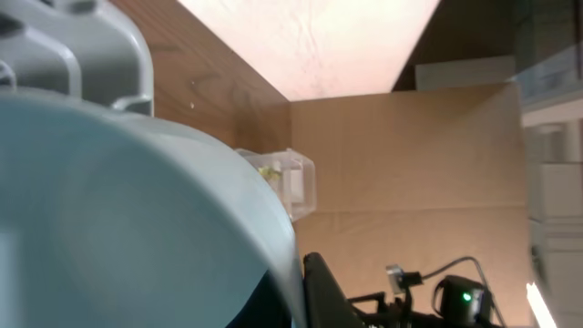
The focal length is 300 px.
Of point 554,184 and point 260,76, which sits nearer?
point 260,76

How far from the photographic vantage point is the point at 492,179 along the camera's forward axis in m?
0.957

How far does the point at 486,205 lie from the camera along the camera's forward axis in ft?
3.157

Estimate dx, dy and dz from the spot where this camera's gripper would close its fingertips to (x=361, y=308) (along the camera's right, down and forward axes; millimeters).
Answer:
(130, 241, 468)

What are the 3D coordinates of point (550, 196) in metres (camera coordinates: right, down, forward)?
(2.442, 0.301, 2.783)

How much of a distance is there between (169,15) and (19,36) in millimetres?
251

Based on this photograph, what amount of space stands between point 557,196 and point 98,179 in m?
3.705

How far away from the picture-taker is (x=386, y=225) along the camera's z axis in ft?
3.317

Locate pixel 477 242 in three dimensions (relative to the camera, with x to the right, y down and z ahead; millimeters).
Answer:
(608, 258, 970)

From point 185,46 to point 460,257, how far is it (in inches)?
40.28

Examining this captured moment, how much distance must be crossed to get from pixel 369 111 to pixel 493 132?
0.401 metres

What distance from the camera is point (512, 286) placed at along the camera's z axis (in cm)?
95.9

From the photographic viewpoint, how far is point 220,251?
118 millimetres

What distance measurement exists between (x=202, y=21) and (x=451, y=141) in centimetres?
85.5

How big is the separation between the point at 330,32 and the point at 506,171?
0.800 meters

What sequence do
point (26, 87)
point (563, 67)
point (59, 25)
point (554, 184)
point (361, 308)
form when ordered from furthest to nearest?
point (554, 184)
point (563, 67)
point (361, 308)
point (26, 87)
point (59, 25)

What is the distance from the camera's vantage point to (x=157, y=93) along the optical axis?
0.336m

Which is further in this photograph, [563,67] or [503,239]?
[563,67]

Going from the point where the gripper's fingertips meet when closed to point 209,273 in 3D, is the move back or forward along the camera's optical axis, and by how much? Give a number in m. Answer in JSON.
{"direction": "forward", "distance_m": 0.024}

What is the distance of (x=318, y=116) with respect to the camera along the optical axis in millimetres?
1052

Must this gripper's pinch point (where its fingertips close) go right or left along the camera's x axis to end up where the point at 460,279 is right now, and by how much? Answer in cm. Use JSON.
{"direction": "right", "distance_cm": 27.7}

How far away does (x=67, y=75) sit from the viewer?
171mm

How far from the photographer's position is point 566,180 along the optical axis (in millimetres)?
2747

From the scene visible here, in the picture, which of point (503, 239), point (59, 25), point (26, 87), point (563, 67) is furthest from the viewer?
point (563, 67)

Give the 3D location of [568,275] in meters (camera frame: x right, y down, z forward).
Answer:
(2.581, 1.041, 2.754)

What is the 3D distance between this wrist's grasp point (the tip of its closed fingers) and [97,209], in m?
0.085

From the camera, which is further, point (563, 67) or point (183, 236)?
point (563, 67)
